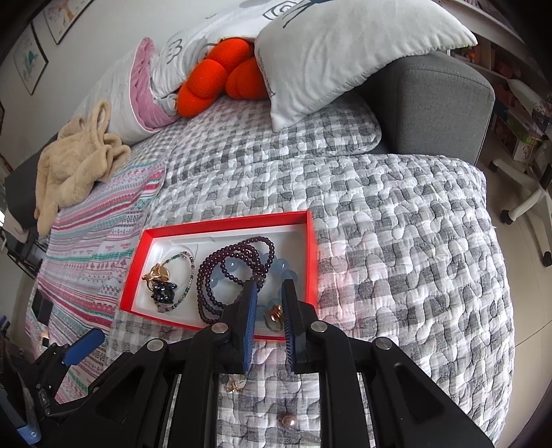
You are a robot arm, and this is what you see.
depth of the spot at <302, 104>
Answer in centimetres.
30.4 cm
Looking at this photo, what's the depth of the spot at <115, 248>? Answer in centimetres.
37.8 cm
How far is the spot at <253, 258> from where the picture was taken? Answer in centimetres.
15.8 cm
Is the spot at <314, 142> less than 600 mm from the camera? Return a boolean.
true
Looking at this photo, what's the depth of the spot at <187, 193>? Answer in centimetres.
31.8 cm
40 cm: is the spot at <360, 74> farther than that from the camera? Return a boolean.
false
